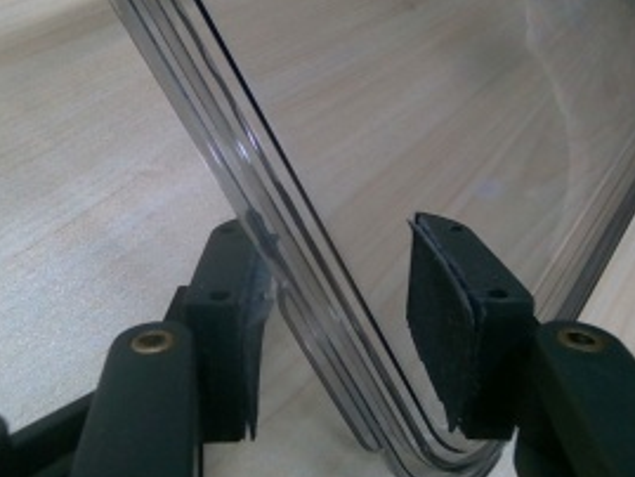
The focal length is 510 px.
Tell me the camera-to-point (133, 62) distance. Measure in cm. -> 14.1 cm.
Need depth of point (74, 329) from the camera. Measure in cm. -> 11.2 cm.
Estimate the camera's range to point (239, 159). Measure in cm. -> 9.2 cm.
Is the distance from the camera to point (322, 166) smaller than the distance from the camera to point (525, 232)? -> Yes.
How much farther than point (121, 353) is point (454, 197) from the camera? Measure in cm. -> 10.8 cm.
